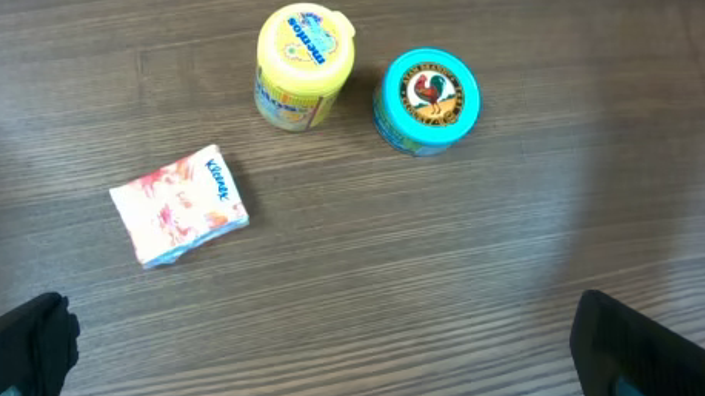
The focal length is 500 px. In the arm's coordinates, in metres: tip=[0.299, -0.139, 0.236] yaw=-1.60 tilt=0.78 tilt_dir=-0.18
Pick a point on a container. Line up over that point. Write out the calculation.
Container: at (308, 33)
Where the gripper would land: (263, 308)
Gap right in the image ≈ 0.015 m
Gap up in the image ≈ 0.149 m
Image right, in the arm's axes = (cos(yaw), sin(yaw)) = (cos(-1.60), sin(-1.60)) = (-0.029, -1.000)
Image up, in the arm's axes = (-sin(yaw), cos(yaw)) = (1.000, -0.029)
Move = gap right × image right + gap up × image up = 0.015 × (-0.029, -1.000) + 0.149 × (1.000, -0.029) = (0.149, -0.019) m
Goal = tip + move = (0.299, -0.139) + (0.149, -0.019) = (0.448, -0.158) m
Length of the move = √(0.149² + (-0.019)²) = 0.150 m
Lined up to begin with (within 0.02 m)? 0.150 ≥ 0.02, so no
